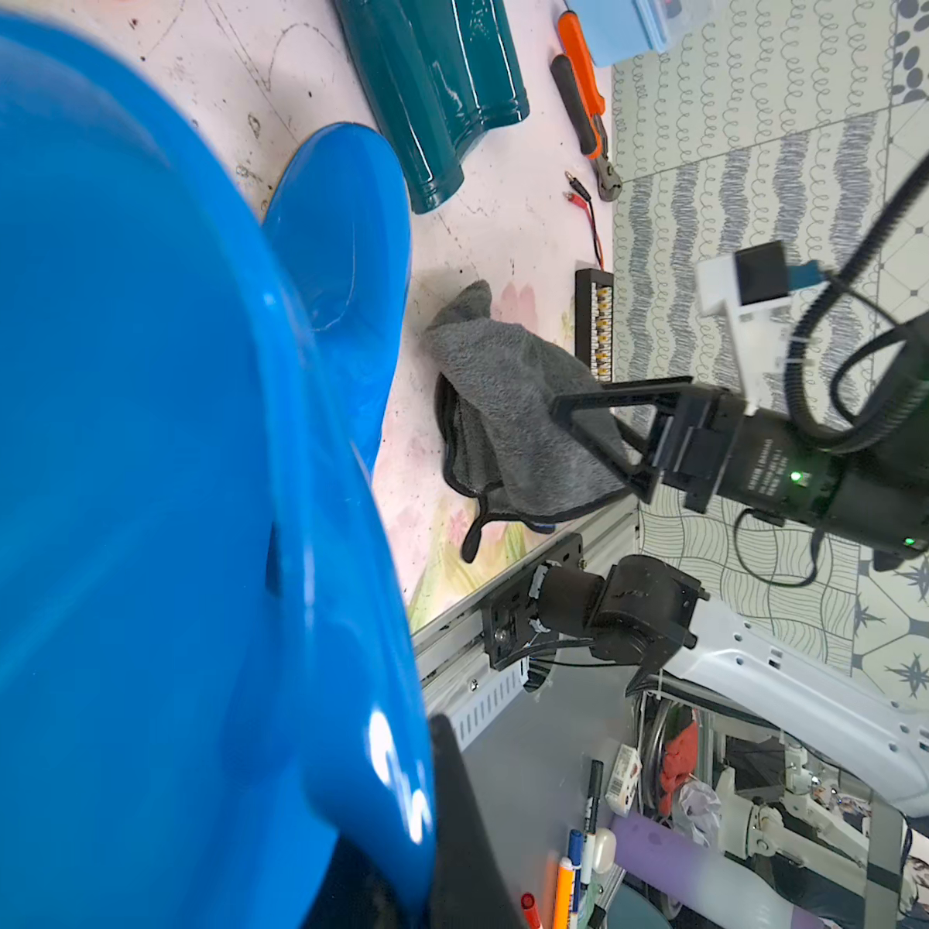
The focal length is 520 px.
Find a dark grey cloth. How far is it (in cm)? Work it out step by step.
Position in the image: (515, 419)
Edge pixels: (478, 282), (547, 529)
Size in pixels = sqrt((547 - 478)^2 + (529 - 282)^2) = 256 px
Physical size: about 18.8 cm
Depth = focal length * physical size / size in pixels = 520 * 18.8 / 256 = 38.2 cm
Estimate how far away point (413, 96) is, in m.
0.34
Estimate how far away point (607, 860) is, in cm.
69.6
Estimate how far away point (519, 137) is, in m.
0.49
